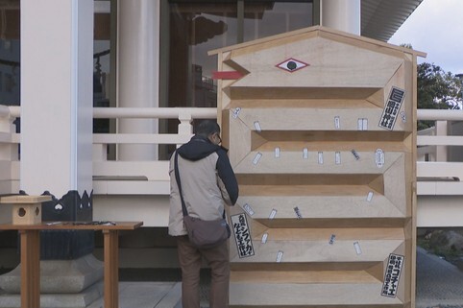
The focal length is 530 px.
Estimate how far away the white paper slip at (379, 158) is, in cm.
494.1
